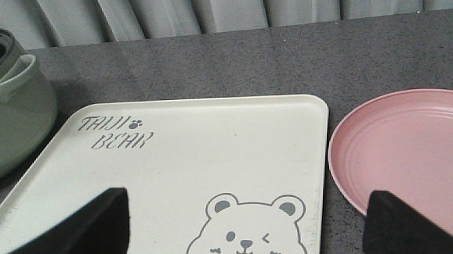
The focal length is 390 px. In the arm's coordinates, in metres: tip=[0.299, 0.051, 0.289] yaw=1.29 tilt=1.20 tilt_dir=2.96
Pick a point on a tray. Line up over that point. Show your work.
Tray: at (222, 175)
Going straight down, the gripper lands: below the image
Gap right in the image ≈ -0.080 m
Gap up in the image ≈ 0.214 m
Image right, in the arm's axes = (cos(yaw), sin(yaw)) = (cos(1.29), sin(1.29)) = (0.277, 0.961)
Image up, in the arm's axes = (-sin(yaw), cos(yaw)) = (-0.961, 0.277)
Move = gap right × image right + gap up × image up = -0.080 × (0.277, 0.961) + 0.214 × (-0.961, 0.277) = (-0.228, -0.018) m
Target = tip + move = (0.299, 0.051) + (-0.228, -0.018) = (0.071, 0.033) m
Distance to move = √((-0.228)² + (-0.018)²) = 0.229 m
Lined up to begin with (within 0.02 m)? 0.229 ≥ 0.02, so no
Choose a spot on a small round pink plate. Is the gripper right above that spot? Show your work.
Small round pink plate: at (425, 144)
Going straight down, the gripper lands: below the image
Gap right in the image ≈ 0.142 m
Gap up in the image ≈ 0.219 m
Image right, in the arm's axes = (cos(yaw), sin(yaw)) = (cos(1.29), sin(1.29)) = (0.277, 0.961)
Image up, in the arm's axes = (-sin(yaw), cos(yaw)) = (-0.961, 0.277)
Move = gap right × image right + gap up × image up = 0.142 × (0.277, 0.961) + 0.219 × (-0.961, 0.277) = (-0.171, 0.197) m
Target = tip + move = (0.299, 0.051) + (-0.171, 0.197) = (0.128, 0.248) m
Distance to move = √((-0.171)² + 0.197²) = 0.261 m
Lined up (within 0.02 m)? 0.261 ≥ 0.02, so no
